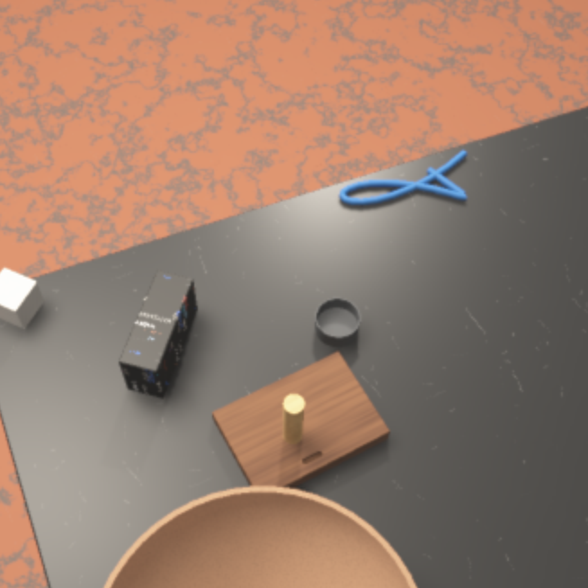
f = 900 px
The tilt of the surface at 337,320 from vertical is 90 degrees.
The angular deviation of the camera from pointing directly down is 32 degrees.
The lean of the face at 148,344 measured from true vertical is 90 degrees.
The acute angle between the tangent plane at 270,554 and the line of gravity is 47 degrees.
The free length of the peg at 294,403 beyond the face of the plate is 6 centimetres.
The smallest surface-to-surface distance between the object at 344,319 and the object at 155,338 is 10 centimetres.
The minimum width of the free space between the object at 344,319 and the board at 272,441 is 1 centimetre.
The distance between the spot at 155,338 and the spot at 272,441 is 13 centimetres.
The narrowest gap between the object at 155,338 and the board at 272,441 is 5 centimetres.
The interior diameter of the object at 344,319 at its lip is 4 centimetres.
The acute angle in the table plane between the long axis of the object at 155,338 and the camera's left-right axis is 74 degrees.
